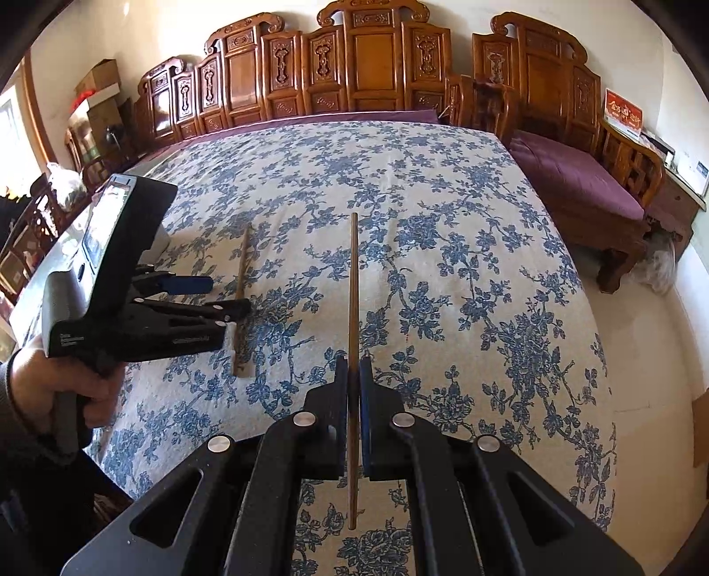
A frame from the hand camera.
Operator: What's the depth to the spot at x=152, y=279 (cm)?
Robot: 19.2 centimeters or so.
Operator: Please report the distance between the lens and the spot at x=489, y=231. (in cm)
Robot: It's roughly 28.8 centimeters from the lens.
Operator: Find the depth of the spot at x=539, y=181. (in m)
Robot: The depth is 0.601 meters.
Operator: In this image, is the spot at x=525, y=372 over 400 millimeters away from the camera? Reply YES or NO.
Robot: NO.
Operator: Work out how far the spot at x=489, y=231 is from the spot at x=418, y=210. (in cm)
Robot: Looks like 9.2 centimeters.
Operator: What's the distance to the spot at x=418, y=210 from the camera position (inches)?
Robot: Roughly 12.6 inches from the viewpoint.
